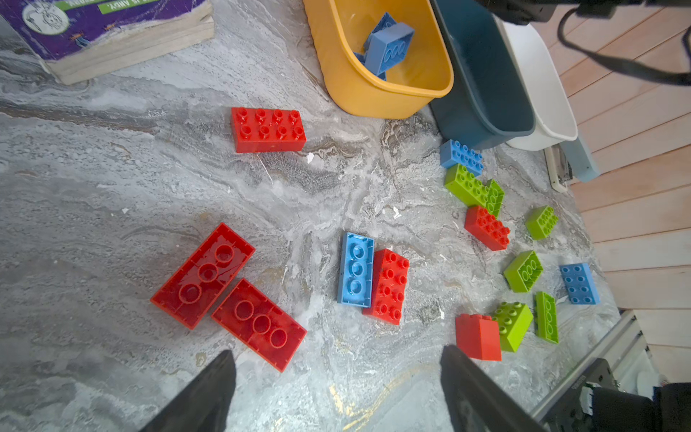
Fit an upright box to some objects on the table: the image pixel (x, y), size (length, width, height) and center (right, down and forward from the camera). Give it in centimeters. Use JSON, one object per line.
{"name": "red toy brick", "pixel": [256, 130], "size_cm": [6.2, 3.6, 2.4], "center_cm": [-7.3, -7.2, 23.0]}
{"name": "red toy brick", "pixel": [390, 269], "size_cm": [6.1, 3.7, 2.4], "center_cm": [3.9, 6.7, 24.5]}

